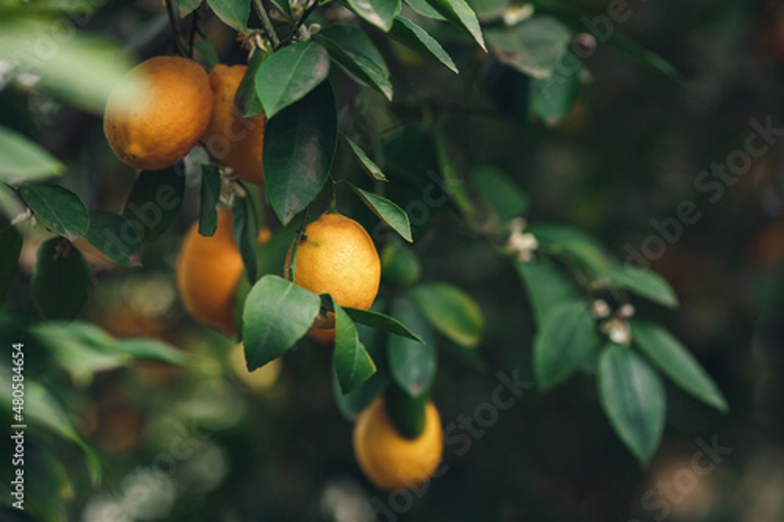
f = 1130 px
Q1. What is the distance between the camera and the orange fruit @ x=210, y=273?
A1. 75.2 cm

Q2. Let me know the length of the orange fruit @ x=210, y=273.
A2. 7.7 cm

